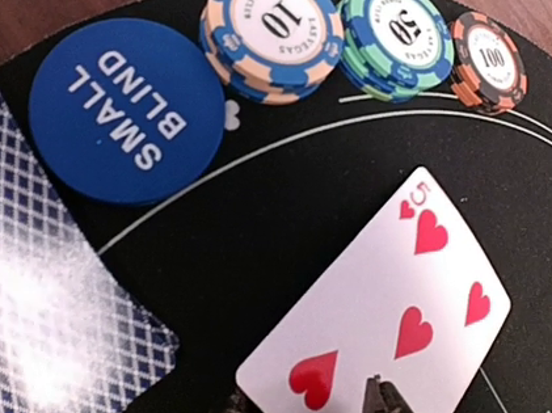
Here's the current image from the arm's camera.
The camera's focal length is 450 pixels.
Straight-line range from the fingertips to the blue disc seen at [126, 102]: 0.082 meters.
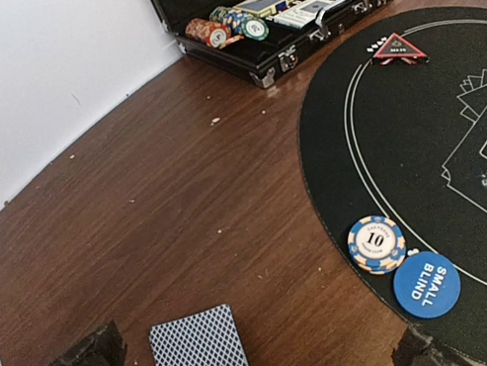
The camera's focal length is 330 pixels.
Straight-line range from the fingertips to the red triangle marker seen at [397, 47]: 0.367 meters.
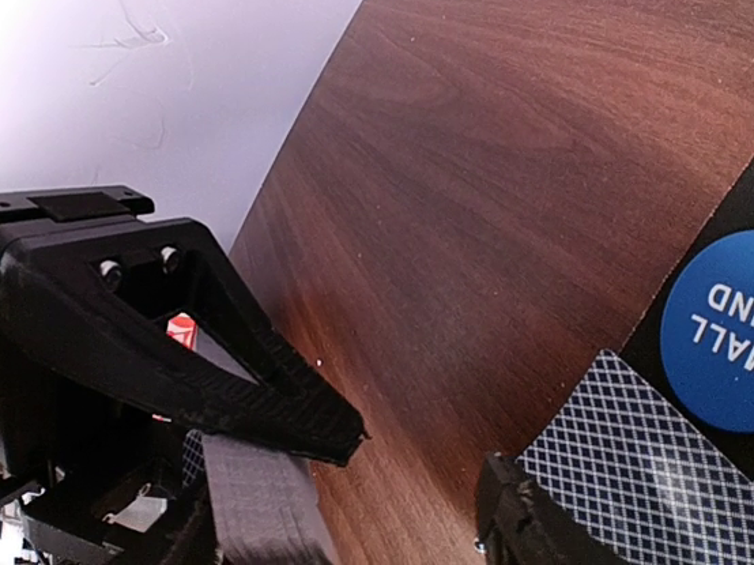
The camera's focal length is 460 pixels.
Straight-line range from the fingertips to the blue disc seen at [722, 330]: 0.092 meters.
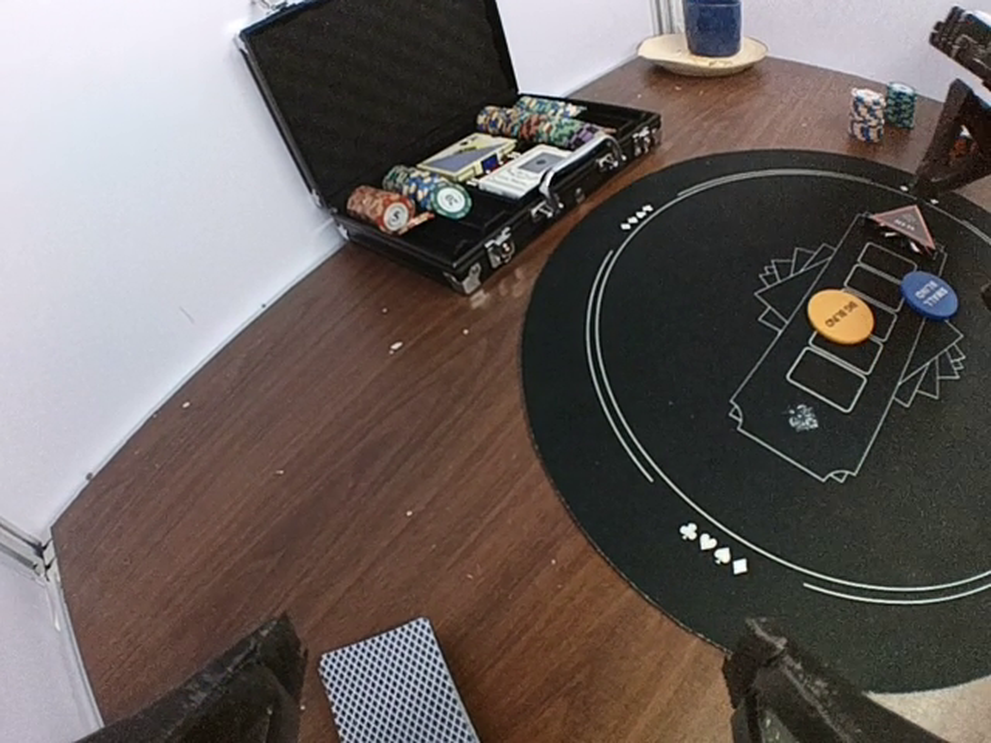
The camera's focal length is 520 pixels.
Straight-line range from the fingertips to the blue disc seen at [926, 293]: 0.386 meters.
